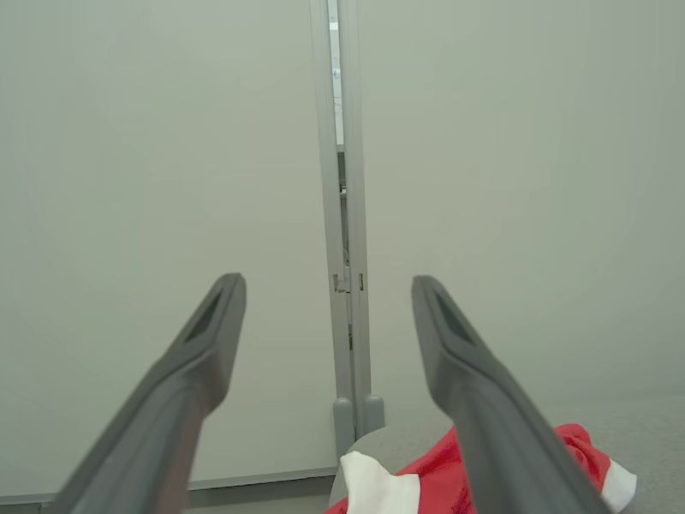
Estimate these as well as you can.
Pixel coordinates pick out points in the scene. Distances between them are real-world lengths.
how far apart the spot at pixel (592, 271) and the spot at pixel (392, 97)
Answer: ~544 mm.
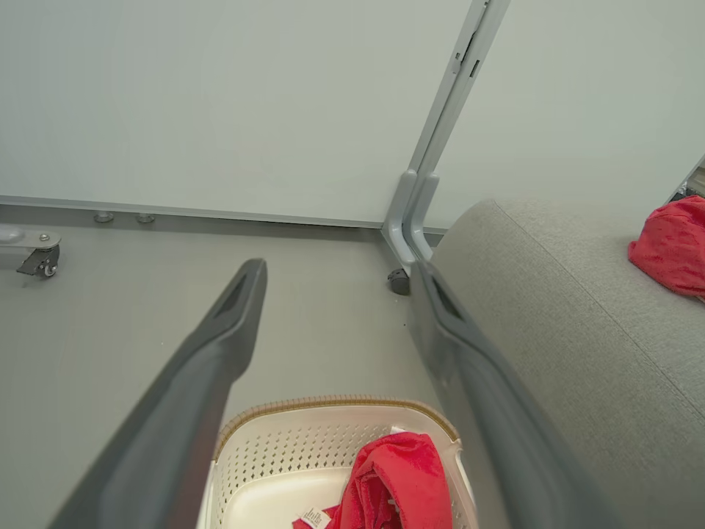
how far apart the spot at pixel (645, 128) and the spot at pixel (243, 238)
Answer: ~1125 mm.
